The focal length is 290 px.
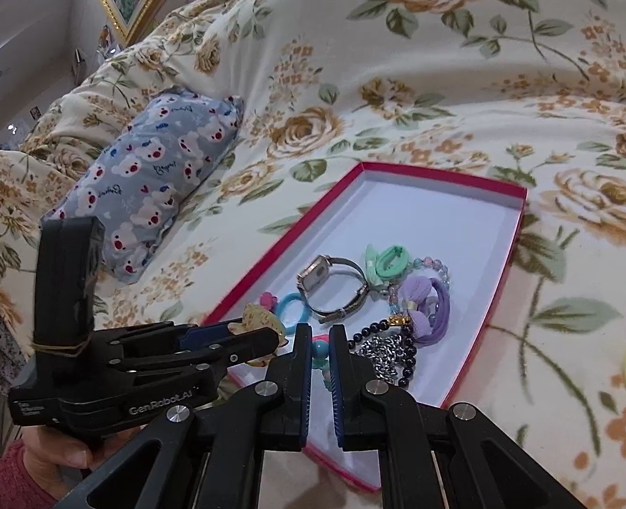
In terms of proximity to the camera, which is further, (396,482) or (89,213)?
(89,213)

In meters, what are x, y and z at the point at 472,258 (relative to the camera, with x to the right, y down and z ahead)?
(0.139, 0.003, 0.224)

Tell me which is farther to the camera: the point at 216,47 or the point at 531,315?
the point at 216,47

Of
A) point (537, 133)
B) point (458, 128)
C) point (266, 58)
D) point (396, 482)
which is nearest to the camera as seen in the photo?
point (396, 482)

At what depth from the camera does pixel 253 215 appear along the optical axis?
45.4cm

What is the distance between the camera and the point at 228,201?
559 millimetres

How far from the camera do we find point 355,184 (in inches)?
14.20

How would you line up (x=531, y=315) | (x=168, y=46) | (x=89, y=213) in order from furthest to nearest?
(x=168, y=46)
(x=89, y=213)
(x=531, y=315)

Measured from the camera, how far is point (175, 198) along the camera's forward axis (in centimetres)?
62.6

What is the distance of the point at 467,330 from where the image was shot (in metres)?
0.185

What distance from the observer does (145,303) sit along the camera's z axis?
0.424 m

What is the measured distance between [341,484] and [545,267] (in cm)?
22.6

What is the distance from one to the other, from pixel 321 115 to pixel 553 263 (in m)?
0.492

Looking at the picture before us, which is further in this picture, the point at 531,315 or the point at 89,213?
the point at 89,213

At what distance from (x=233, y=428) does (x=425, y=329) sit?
16.2cm

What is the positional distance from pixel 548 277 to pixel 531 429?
124 millimetres

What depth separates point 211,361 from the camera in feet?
0.472

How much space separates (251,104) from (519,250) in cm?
67.3

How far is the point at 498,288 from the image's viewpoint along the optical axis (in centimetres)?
18.5

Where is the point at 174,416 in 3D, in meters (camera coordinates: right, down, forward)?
(-0.037, 0.042, 0.060)

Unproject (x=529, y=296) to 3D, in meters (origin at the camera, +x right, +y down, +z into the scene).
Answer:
(0.168, 0.032, 0.175)

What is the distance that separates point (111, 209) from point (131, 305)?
8.80 inches

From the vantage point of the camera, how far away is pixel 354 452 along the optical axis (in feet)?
0.508
